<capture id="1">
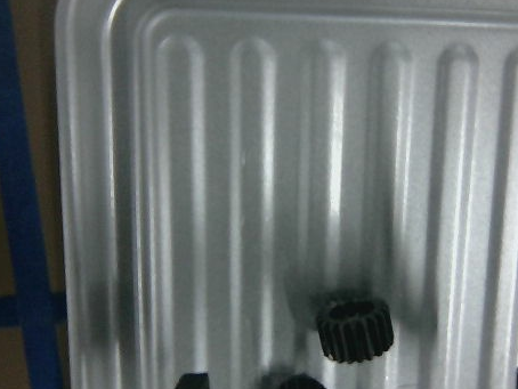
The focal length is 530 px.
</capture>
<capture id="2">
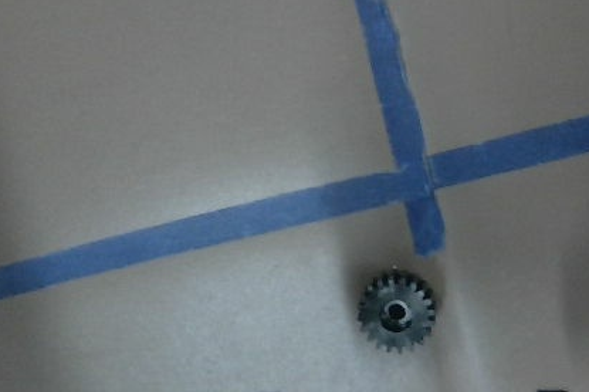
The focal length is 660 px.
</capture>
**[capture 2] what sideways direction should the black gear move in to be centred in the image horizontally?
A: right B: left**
B

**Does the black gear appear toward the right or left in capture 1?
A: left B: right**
B

